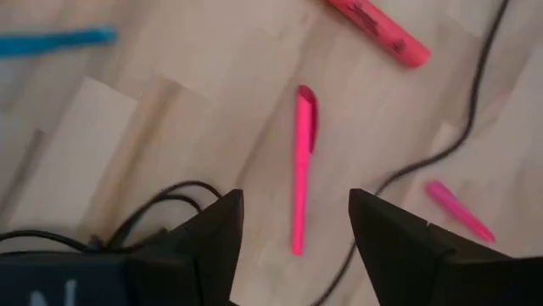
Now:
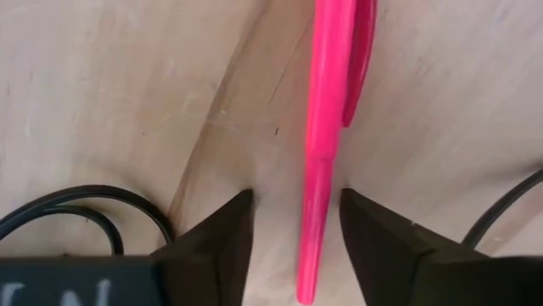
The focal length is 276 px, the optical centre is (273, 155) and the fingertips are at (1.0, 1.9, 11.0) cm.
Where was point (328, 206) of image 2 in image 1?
[306, 191]
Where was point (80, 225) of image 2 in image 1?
[179, 207]
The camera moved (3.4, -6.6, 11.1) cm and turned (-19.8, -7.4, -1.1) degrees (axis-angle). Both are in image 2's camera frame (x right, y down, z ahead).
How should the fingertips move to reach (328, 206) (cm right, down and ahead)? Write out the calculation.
Same point in image 1: (306, 191)
Lens distortion: small
Without the rotation = (306, 191) rotated by (19.8, 7.4, 1.1) degrees = (344, 95)
Parallax in y = 95 - 206 = -111 px
Pixels from centre = 95 - 155 = -60 px
Depth = (focal length · move down - pixels from centre · move ahead) / parallax = (276 · (-6.6) - (-60) · 11.1) / (-111) = (-1821.6 - (-666)) / (-111) = -1155.6 / (-111) = 10.4 cm
Right of the camera = (x - centre x) · depth / focal length = (328 - 273) · 10.4 / 276 = 2.1 cm
Down from the camera = (y - centre y) · depth / focal length = (206 - 155) · 10.4 / 276 = 1.9 cm
Offset = (right, down, depth) - fingertips = (2.1, 1.9, 10.4) - (1.0, 1.9, 11.0) = (1.1, 0.0, -0.6) cm
Is that point where the fingertips would close? yes
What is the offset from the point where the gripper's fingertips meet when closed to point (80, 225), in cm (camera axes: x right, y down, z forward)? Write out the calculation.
Same point in image 1: (179, 207)
Lens distortion: small
Without the rotation = (179, 207) rotated by (19.8, 7.4, 1.1) degrees = (218, 109)
Parallax in x = 218 - 80 = 138 px
Pixels from centre = 218 - 273 = -55 px
Depth = (focal length · move right - pixels from centre · move ahead) / parallax = (276 · 3.4 - (-55) · 11.1) / 138 = (938.4 - (-610.5)) / 138 = 1548.9 / 138 = 11.2 cm
Right of the camera ≈ -8.0 cm
Down from the camera ≈ 2.9 cm
Offset = (right, down, depth) - fingertips = (-8.0, 2.9, 11.2) - (1.0, 1.9, 11.0) = (-9.0, 1.0, 0.2) cm
Is that point where the fingertips would close? no
